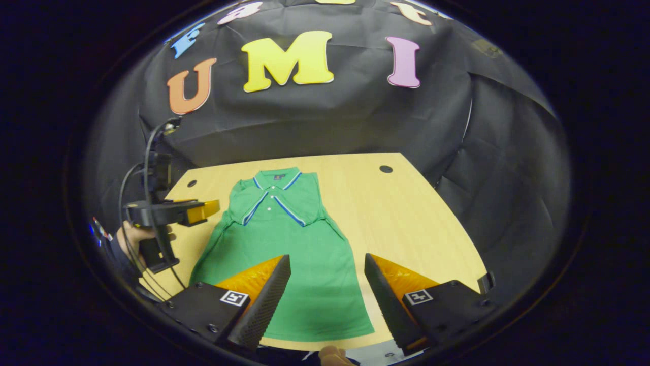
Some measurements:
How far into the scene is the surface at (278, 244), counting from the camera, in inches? 13.8 in
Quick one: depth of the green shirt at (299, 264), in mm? 311 mm
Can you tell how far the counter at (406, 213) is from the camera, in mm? 426 mm
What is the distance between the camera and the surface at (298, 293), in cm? 25.4 cm
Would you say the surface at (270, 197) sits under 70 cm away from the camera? yes
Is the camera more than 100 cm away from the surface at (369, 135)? no
